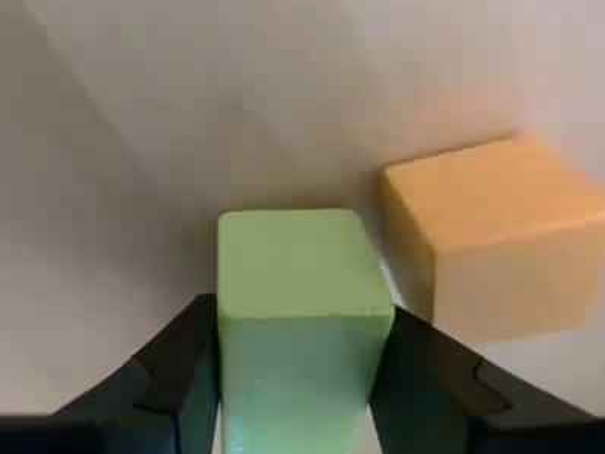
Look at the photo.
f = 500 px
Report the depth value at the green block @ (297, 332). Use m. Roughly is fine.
0.08 metres
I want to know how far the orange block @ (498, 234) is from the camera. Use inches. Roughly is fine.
3 inches
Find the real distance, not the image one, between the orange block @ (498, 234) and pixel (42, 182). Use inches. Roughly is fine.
3 inches
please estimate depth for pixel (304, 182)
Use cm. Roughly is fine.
11 centimetres
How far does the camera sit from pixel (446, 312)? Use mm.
90 millimetres
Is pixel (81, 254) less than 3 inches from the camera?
no
